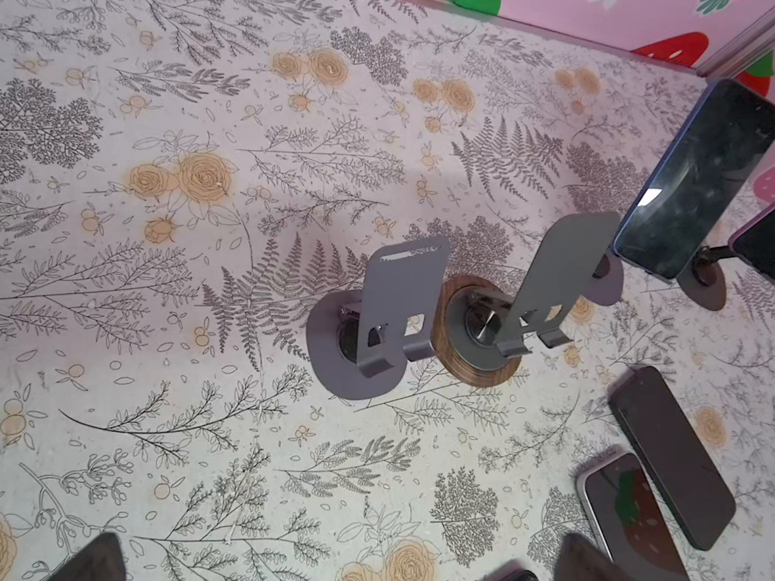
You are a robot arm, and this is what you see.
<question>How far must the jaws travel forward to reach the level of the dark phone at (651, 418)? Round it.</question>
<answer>0.26 metres</answer>
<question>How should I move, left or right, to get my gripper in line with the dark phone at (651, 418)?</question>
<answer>right</answer>
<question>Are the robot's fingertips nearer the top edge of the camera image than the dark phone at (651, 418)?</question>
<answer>no</answer>
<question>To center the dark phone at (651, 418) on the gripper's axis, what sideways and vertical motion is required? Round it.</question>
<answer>right: 0.30 metres and down: 0.19 metres</answer>
